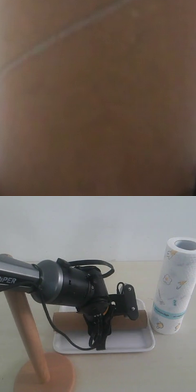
d(the point at x=71, y=115, the tube at x=110, y=63):
13 mm
distance from camera to the point at x=6, y=188:
107 mm
measured depth of the tube at x=110, y=63:
94 mm
point-to-point distance the point at x=37, y=131–the point at x=146, y=153:
24 mm
camera range to the point at x=55, y=182:
100 mm
depth reading for the point at x=37, y=131:
98 mm
distance the point at x=55, y=182 to the point at x=92, y=150:
11 mm
